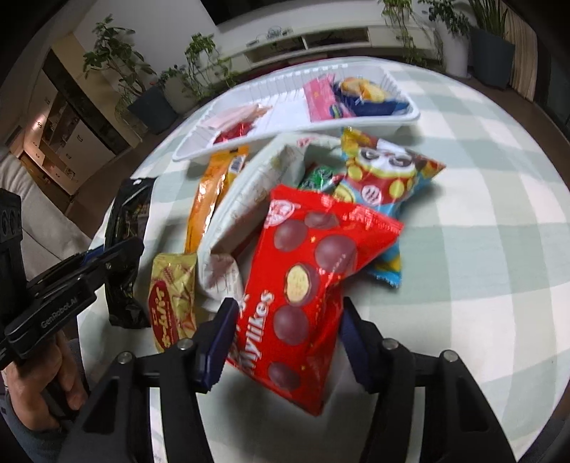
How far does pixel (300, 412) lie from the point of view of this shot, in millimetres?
99 mm
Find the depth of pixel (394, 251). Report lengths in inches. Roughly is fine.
4 in
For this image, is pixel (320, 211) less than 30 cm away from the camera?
Yes
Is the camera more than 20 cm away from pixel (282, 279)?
No
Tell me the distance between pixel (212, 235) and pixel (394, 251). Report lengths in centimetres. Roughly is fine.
10 cm
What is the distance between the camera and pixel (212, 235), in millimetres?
122 mm
